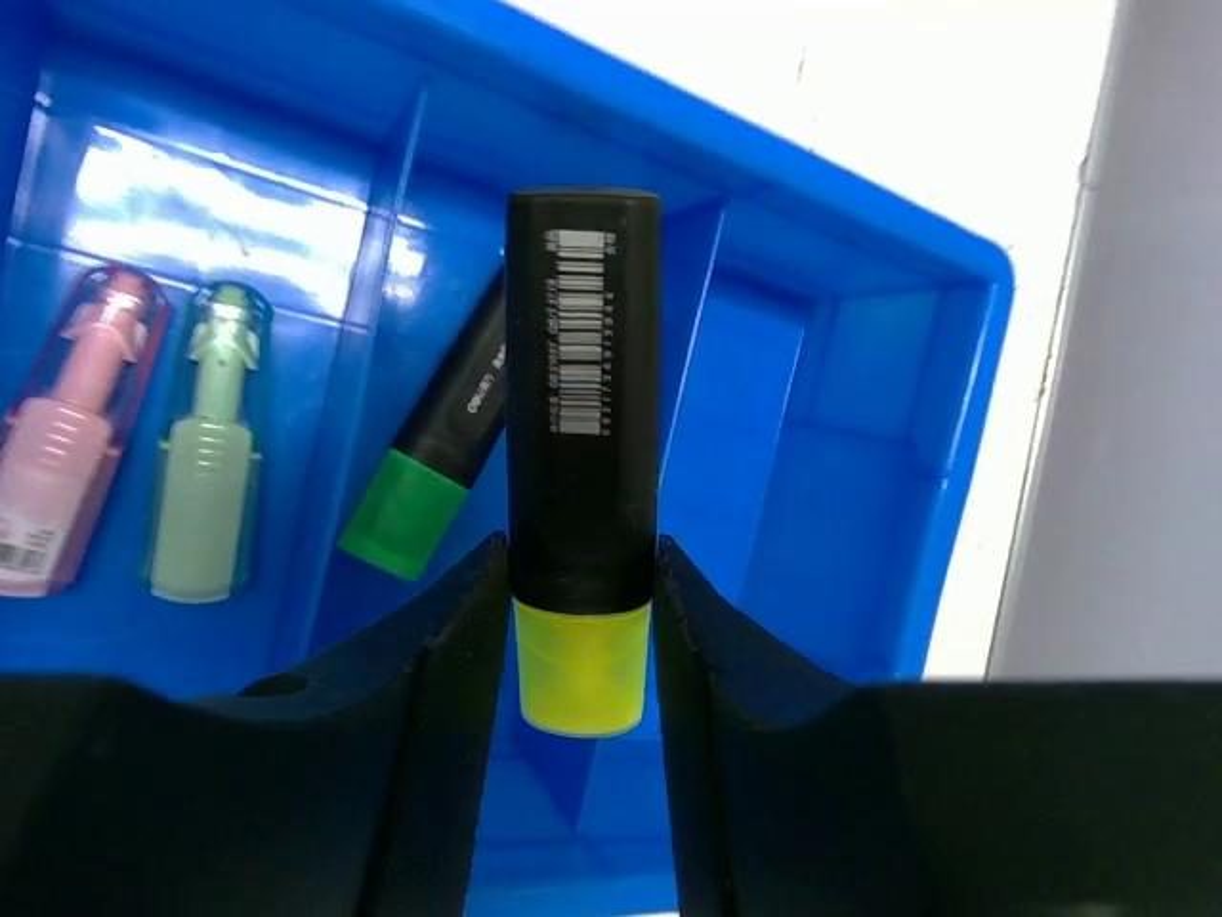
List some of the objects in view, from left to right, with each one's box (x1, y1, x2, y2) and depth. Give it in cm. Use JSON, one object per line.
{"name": "blue plastic tray", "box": [0, 0, 1012, 915], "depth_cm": 28.4}
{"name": "pink bottle-shaped highlighter", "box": [0, 267, 168, 596], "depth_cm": 18.0}
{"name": "green bottle-shaped highlighter", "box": [149, 283, 271, 604], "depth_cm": 19.5}
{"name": "black green highlighter", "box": [340, 271, 506, 581], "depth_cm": 21.7}

